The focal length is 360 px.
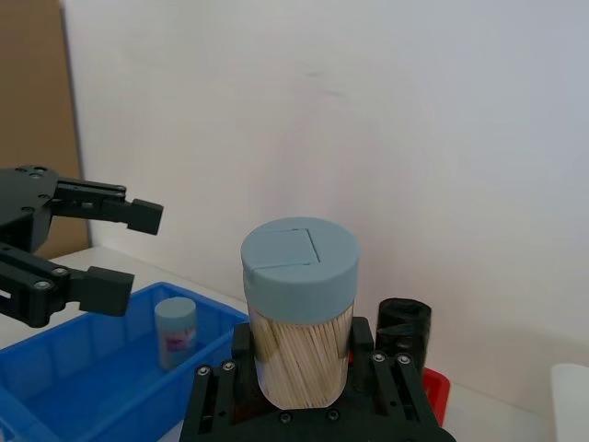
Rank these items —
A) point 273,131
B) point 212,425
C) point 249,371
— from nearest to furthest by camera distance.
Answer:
1. point 212,425
2. point 249,371
3. point 273,131

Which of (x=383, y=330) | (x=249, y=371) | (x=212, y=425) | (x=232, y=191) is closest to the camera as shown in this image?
(x=212, y=425)

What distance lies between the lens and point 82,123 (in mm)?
744

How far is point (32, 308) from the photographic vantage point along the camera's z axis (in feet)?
0.425

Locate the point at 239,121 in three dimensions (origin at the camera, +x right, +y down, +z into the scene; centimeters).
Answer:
(-8.0, -15.2, 55.0)

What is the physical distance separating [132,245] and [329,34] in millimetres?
574

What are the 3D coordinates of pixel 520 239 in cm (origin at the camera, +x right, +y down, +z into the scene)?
(25.0, 2.0, 39.5)

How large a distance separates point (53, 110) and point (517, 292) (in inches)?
33.03

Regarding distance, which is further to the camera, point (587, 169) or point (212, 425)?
point (587, 169)

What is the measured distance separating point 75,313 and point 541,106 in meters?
0.677

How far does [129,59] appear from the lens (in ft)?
2.078

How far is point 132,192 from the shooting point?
0.718m

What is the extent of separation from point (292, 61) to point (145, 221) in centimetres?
35.0

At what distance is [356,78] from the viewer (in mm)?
447

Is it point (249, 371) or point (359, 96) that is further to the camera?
point (359, 96)

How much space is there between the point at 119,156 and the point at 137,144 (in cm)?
6.4

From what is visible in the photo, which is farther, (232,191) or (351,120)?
(232,191)

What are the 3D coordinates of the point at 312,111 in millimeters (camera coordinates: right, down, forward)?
(27, -147, 488)

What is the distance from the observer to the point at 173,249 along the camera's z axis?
69.9cm

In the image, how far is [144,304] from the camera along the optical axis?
509 millimetres

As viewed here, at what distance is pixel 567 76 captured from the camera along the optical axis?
13.49 inches

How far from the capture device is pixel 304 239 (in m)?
0.145

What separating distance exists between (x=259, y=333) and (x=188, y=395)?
297 millimetres
